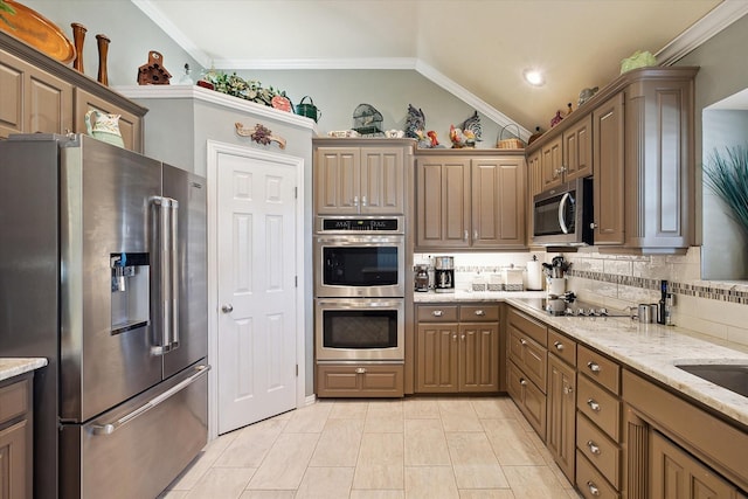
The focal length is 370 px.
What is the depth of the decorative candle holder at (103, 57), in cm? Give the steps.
Edge pixels: (102, 34), (104, 85)
True size ≈ 32.3 cm
Size in pixels = √((104 − 102)² + (85 − 34)²) = 51 px
Depth = focal length × true size / size in pixels = 370 × 32.3 / 51 = 234.3 cm
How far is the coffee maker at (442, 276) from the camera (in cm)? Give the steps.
Edge pixels: (443, 255), (444, 291)
True size ≈ 37.6 cm
Size in pixels = √((444 − 443)² + (291 − 255)²) = 36 px
Depth = focal length × true size / size in pixels = 370 × 37.6 / 36 = 386.4 cm
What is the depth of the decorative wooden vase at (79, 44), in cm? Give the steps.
Edge pixels: (78, 23), (80, 72)
True size ≈ 29.0 cm
Size in pixels = √((80 − 78)² + (72 − 23)²) = 49 px
Depth = focal length × true size / size in pixels = 370 × 29.0 / 49 = 219.0 cm
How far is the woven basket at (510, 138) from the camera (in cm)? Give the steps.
Edge pixels: (496, 142), (526, 142)
True size ≈ 30.5 cm
Size in pixels = 526 − 496 = 30 px
Depth = focal length × true size / size in pixels = 370 × 30.5 / 30 = 376.2 cm
